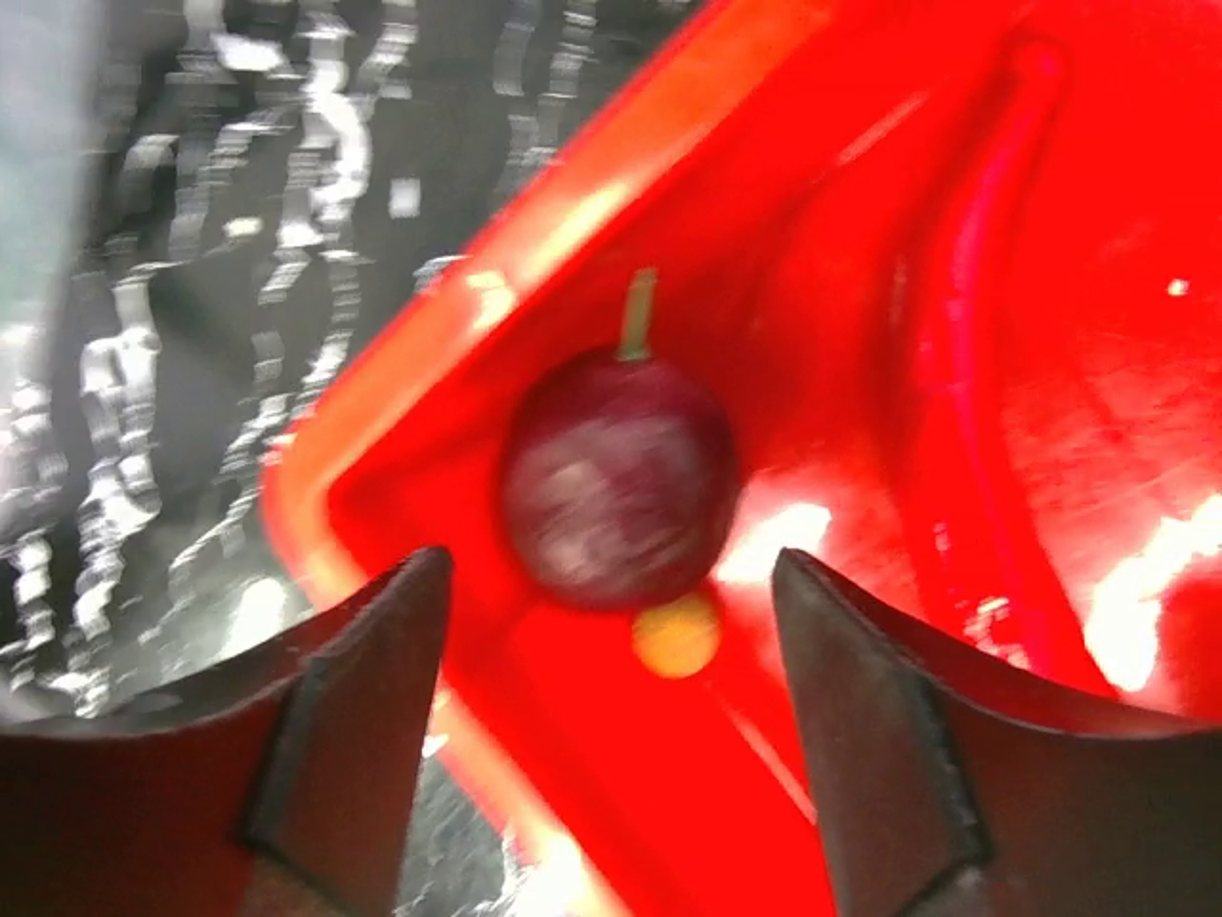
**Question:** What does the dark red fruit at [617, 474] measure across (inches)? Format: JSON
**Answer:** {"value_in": 2.1}

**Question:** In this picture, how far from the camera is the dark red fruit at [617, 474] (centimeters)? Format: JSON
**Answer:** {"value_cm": 14.9}

